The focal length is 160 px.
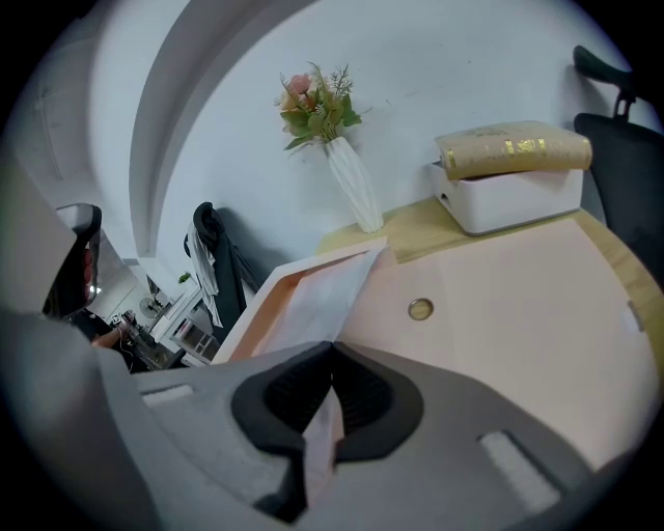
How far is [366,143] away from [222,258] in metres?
0.55

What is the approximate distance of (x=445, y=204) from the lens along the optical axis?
0.915 feet

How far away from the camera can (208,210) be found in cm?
50.2

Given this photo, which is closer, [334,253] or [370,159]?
[334,253]

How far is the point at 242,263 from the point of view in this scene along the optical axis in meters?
0.73

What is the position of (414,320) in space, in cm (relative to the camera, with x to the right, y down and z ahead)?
(9.1, 6.3, 15.9)

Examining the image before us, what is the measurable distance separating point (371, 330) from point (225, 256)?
490 millimetres

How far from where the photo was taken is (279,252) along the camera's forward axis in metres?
0.64

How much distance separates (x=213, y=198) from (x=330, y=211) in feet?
1.71

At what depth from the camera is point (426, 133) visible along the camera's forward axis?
0.864ft

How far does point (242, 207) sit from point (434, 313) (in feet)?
2.17

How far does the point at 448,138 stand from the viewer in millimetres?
188

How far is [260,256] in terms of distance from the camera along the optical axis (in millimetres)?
689

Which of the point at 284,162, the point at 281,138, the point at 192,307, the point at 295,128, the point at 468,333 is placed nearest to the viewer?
the point at 468,333

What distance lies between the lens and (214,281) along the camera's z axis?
20.79 inches

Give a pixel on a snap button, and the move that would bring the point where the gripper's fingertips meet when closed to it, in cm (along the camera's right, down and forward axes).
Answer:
[419,309], offset (10.7, -0.1, 5.8)

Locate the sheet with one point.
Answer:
(311, 300)

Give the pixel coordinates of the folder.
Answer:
(509, 300)

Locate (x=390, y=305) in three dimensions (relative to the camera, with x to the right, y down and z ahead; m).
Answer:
(0.073, 0.052, 0.191)

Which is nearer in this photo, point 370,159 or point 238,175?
point 370,159
